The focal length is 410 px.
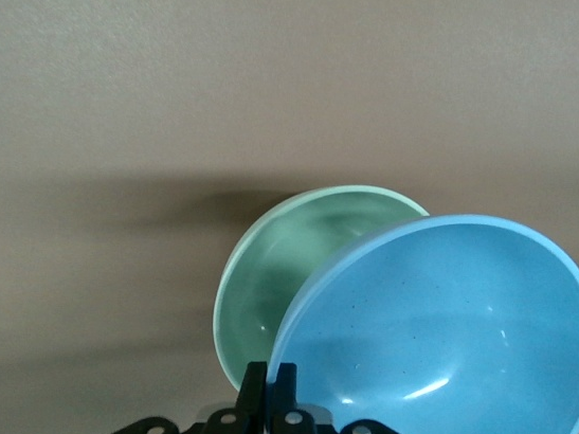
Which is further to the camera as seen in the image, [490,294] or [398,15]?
[398,15]

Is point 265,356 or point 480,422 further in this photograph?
point 265,356

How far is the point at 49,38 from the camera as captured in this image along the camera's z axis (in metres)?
0.19

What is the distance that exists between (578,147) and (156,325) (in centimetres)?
32.1

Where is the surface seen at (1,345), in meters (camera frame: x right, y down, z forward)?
(-0.156, 0.070, 0.220)

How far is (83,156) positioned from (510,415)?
230 millimetres

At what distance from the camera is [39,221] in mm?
211

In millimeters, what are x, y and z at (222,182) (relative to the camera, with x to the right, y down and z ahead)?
(-37, -19, 232)

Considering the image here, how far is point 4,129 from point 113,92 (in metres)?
0.05

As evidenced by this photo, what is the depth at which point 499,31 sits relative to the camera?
0.846 feet

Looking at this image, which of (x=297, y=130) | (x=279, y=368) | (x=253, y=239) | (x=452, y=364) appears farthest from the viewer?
(x=297, y=130)

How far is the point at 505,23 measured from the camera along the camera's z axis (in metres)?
0.26

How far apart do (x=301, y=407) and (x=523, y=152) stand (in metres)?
0.25

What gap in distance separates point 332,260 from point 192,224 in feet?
0.38

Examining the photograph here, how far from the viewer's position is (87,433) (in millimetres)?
247

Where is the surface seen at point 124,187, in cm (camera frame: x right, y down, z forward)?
(-8.7, -1.5, 21.8)

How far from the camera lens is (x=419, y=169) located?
26.7 centimetres

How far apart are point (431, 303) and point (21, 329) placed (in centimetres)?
21.3

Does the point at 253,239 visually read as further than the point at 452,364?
Yes

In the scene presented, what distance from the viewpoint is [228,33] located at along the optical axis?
214 millimetres

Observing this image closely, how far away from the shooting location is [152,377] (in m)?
0.25

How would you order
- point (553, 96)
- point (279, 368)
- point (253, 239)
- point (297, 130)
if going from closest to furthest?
point (279, 368), point (253, 239), point (297, 130), point (553, 96)

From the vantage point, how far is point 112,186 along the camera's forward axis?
21.7 centimetres
